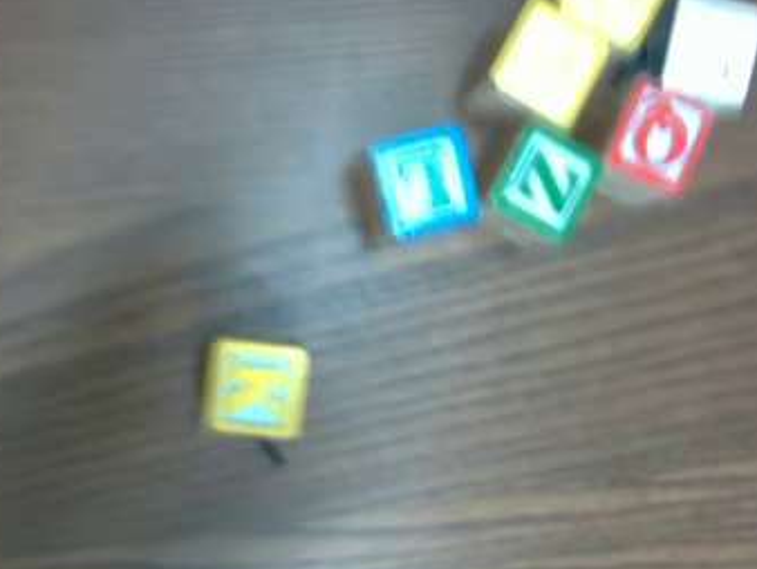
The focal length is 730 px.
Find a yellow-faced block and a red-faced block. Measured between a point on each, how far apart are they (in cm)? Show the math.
Yellow-faced block: pixel (256, 379), depth ≈ 23.4 cm
Red-faced block: pixel (664, 126), depth ≈ 23.7 cm
Gap in the image plane ≈ 15.7 cm
Depth gap = 23.7 - 23.4 = 0.3 cm
Total distance = sqrt(gap in the image plane^2 + depth gap^2) = sqrt(15.7^2 + 0.3^2) = 15.7 cm
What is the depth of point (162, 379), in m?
0.261
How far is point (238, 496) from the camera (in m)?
0.271
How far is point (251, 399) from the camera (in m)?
0.235
